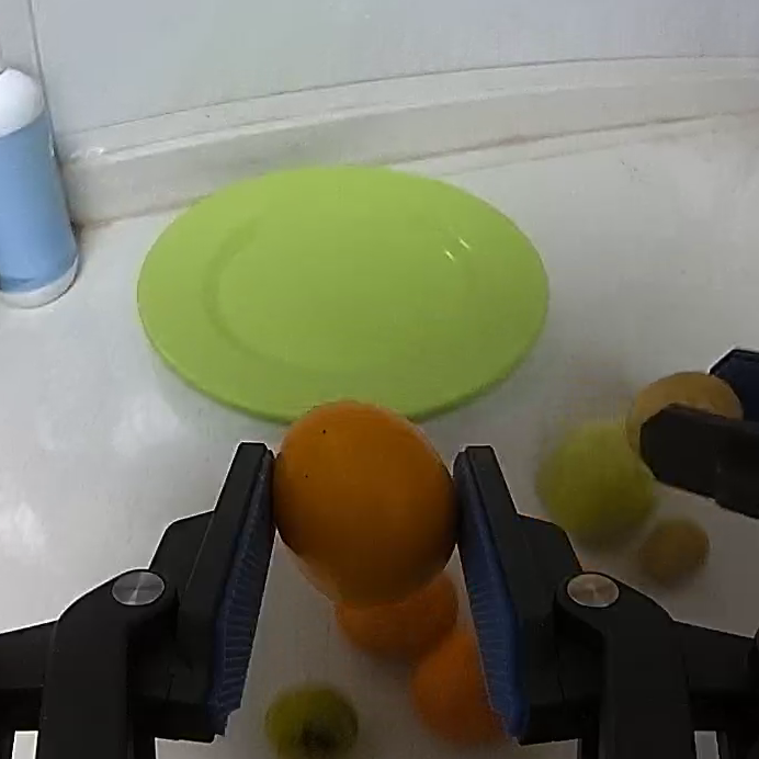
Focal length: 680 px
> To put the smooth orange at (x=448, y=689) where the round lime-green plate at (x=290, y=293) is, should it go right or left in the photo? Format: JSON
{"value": "left"}
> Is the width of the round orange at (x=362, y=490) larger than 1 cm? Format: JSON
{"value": true}
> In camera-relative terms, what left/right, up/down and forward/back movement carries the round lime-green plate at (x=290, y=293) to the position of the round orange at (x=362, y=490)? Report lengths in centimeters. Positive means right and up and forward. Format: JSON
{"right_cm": 4.1, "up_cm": -3.1, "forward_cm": -26.7}
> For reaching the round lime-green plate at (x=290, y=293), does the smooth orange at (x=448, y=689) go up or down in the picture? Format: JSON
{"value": "up"}
